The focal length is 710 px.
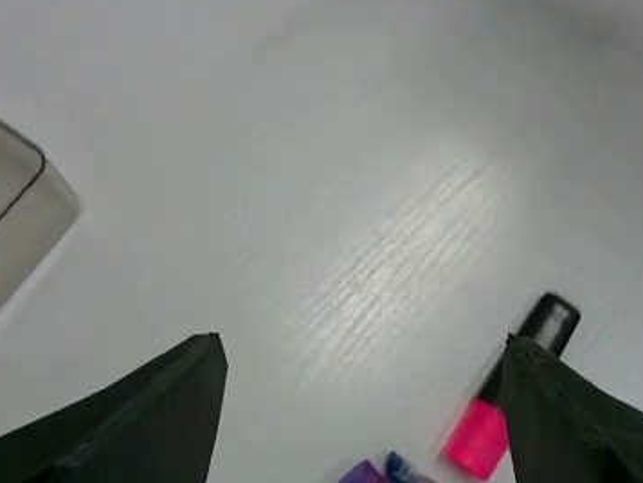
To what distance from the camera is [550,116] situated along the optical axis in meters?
0.409

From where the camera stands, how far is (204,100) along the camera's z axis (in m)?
0.396

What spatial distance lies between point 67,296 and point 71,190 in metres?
0.056

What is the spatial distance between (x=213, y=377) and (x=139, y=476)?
0.046 m

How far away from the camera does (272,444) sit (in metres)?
0.348

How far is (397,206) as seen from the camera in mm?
387

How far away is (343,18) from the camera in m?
0.417

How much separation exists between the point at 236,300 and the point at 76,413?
0.862 ft

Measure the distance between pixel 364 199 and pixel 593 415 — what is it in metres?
0.296

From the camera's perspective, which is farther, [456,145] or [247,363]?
[456,145]

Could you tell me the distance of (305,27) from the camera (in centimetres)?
41.3

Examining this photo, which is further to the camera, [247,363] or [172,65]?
[172,65]

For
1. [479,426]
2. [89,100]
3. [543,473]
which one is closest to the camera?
[543,473]

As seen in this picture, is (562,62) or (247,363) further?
(562,62)

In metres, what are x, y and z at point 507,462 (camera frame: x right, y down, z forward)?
(0.095, 0.114, 0.353)

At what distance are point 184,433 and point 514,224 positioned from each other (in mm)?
296

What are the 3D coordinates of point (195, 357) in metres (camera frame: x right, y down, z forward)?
(-0.024, 0.022, 0.136)

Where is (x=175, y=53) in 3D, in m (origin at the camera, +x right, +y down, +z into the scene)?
(-0.080, -0.104, 0.403)

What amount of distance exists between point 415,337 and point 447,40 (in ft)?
0.588

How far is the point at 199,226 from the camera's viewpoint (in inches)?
14.81

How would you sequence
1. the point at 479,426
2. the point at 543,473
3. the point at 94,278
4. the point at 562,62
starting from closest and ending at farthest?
the point at 543,473 → the point at 479,426 → the point at 94,278 → the point at 562,62

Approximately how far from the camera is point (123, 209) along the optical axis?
1.234ft

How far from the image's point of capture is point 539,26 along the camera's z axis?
426 millimetres
